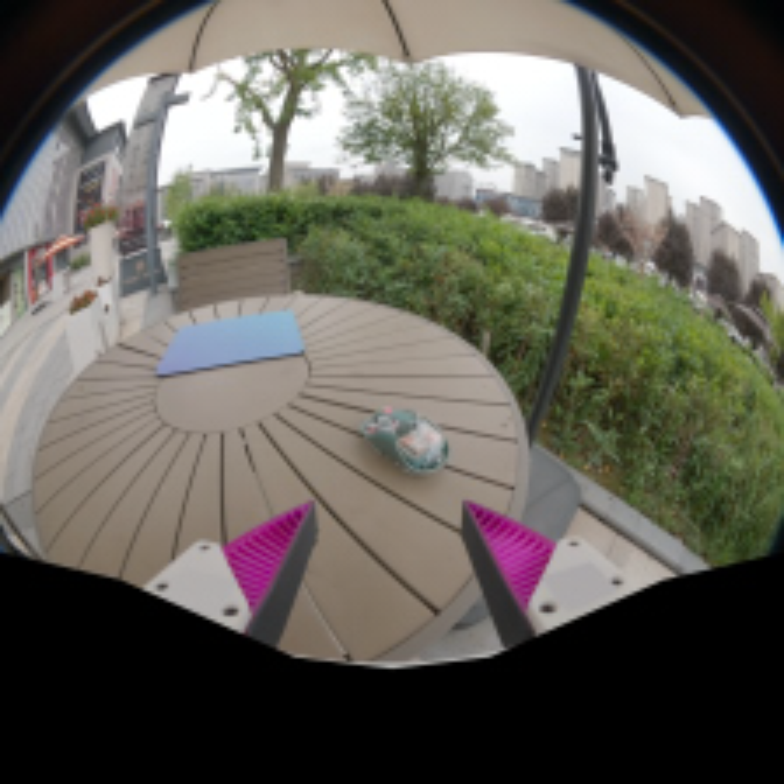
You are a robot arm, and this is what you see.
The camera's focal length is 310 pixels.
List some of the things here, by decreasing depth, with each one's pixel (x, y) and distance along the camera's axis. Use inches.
green tree: [558, 204], 177.1 in
green tree: [180, 194], 132.0 in
brown wooden chair: [246, 267], 41.8 in
blue rectangular board: [243, 337], 19.7 in
black umbrella pole: [586, 166], 19.4 in

